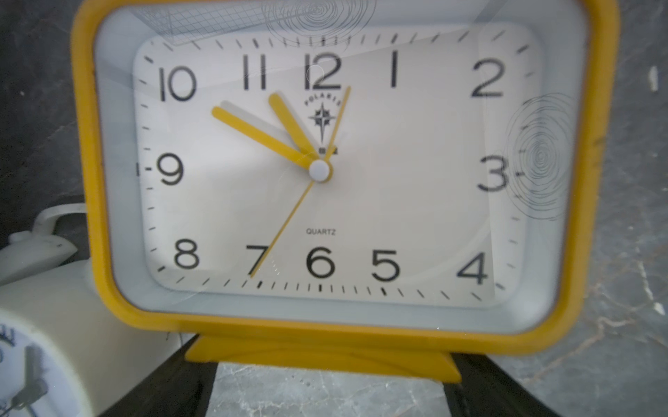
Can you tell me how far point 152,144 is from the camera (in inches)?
3.36

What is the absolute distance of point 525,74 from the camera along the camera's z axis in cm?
7.1

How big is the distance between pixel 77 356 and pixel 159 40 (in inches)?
4.23

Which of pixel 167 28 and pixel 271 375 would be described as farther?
pixel 271 375

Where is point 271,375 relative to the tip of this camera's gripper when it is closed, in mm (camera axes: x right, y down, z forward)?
(-29, 29, 24)

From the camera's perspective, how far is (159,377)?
6.9 cm

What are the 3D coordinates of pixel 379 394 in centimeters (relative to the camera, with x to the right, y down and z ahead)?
(2.6, 8.6, 11.5)

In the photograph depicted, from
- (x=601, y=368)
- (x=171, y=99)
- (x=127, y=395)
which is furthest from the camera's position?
(x=601, y=368)

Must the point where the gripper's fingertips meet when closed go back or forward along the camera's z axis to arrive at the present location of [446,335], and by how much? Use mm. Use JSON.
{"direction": "back", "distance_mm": 26}

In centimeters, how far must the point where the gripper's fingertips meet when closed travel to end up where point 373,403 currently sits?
5.0

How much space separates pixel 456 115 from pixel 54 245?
0.607ft

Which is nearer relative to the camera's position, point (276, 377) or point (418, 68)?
point (418, 68)

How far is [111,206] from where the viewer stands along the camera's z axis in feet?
0.268

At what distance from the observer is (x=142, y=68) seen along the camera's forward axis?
0.266ft

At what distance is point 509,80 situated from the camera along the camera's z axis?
0.238 feet

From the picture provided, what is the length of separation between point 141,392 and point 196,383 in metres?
0.021

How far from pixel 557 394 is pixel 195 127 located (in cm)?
18.8

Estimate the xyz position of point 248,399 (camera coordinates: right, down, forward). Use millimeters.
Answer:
(-41, 93, 122)

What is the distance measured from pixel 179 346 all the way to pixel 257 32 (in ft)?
0.449

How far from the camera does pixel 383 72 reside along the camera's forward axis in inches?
3.06

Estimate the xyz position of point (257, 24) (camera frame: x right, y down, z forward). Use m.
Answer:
(-0.023, -0.057, 0.078)

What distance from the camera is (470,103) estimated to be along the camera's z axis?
7.6cm

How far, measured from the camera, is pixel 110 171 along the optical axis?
3.19 inches

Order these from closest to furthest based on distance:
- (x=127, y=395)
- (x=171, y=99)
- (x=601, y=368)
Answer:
(x=127, y=395) → (x=171, y=99) → (x=601, y=368)

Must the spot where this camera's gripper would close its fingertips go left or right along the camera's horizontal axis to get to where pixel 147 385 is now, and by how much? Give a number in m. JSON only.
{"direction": "left", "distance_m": 0.051}

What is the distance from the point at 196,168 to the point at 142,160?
0.020 metres

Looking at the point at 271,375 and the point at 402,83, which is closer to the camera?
the point at 402,83
